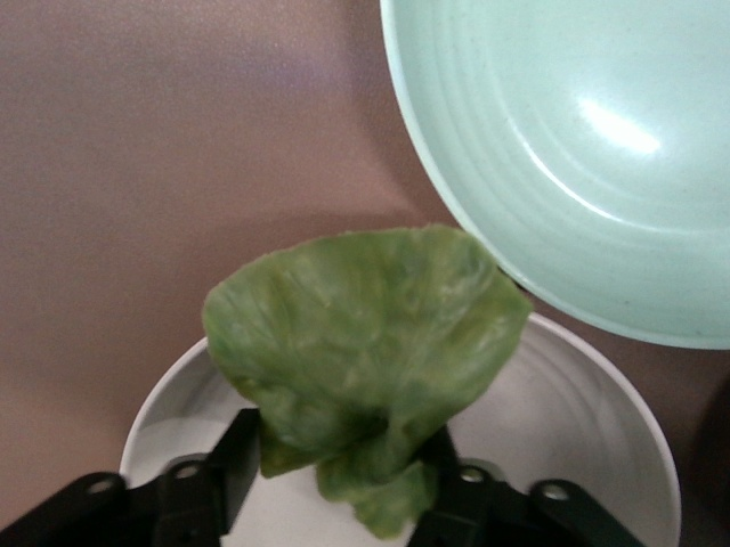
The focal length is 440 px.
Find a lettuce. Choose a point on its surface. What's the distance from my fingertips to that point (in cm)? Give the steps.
Where the fingertips would meet: pixel (340, 445), depth ≈ 16.4 cm
Lettuce: pixel (361, 336), depth ≈ 12.1 cm
Forward = object depth − fingertip depth = 12.1 − 16.4 = -4.3 cm
Right of the fingertips ≈ 0.8 cm
Down from the fingertips ≈ -4.6 cm
Distance = √(forward² + right² + down²) = √((-4.3)² + 0.8² + (-4.6)²) = 6.3 cm
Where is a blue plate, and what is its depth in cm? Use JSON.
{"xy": [568, 120], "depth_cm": 12.6}
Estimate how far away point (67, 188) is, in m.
0.150
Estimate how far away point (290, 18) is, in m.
0.131
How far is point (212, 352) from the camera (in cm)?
12.6
